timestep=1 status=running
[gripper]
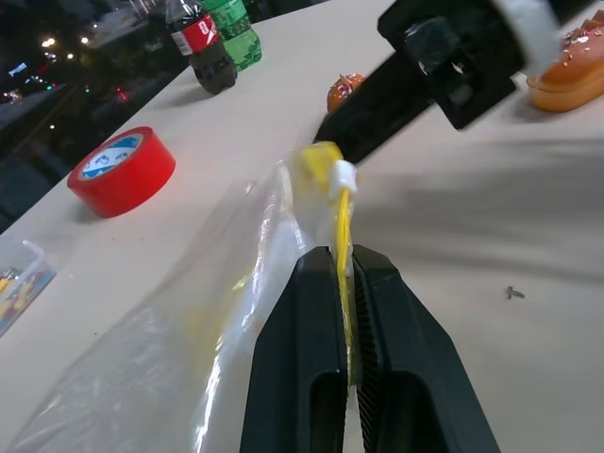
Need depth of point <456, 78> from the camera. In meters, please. 0.132
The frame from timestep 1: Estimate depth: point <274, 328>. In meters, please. 0.070
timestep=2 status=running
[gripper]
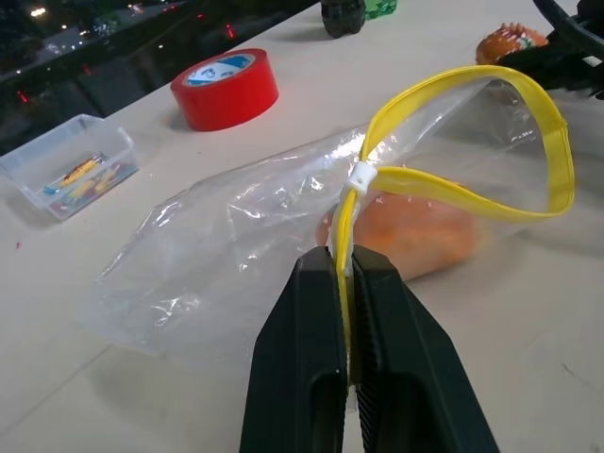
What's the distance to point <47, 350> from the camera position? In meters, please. 0.203
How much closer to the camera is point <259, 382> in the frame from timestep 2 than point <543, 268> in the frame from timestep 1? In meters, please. 0.112
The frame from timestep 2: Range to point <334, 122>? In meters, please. 0.323
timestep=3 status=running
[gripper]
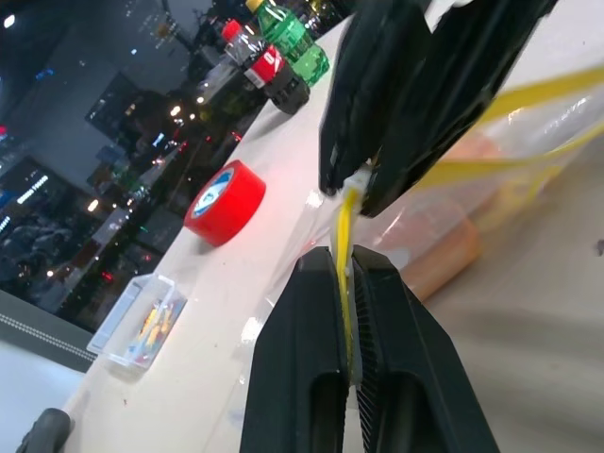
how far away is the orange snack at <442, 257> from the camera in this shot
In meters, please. 0.177
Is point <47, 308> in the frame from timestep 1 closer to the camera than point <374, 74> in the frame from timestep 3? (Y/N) N
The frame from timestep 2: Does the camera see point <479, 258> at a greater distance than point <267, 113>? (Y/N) N
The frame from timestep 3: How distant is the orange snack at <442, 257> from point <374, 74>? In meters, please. 0.118
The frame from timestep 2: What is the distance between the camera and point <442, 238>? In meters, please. 0.173
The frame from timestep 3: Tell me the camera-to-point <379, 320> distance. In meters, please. 0.065
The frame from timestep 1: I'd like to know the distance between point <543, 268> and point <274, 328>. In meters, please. 0.156
